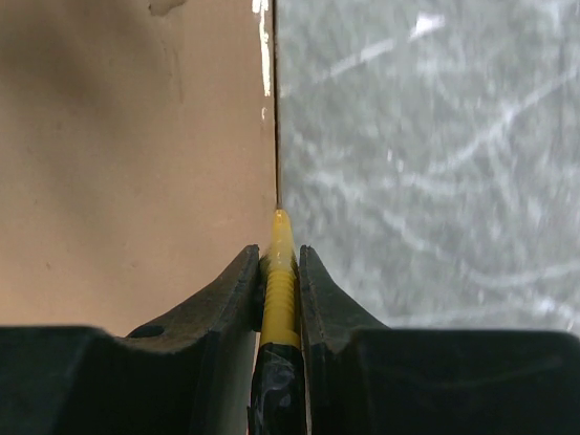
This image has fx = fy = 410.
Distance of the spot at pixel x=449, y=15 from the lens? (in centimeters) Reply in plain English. Relative to the camera, the spot at pixel x=449, y=15 sits at a depth of 27.4 cm.
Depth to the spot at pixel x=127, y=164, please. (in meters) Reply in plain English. The spot at pixel x=127, y=164 lies at roughly 0.271 m from the camera.
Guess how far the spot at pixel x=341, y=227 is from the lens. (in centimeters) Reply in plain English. From the viewpoint of this photo, the spot at pixel x=341, y=227 is 29.4 cm away.
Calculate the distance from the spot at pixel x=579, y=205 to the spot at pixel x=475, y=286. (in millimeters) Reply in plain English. The actual distance between the spot at pixel x=579, y=205 and the spot at pixel x=475, y=286 is close to 101 mm.
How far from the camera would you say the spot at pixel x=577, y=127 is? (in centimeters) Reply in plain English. Seen from the camera, the spot at pixel x=577, y=127 lies at a depth of 29.9 cm.
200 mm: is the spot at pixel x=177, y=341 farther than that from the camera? No.
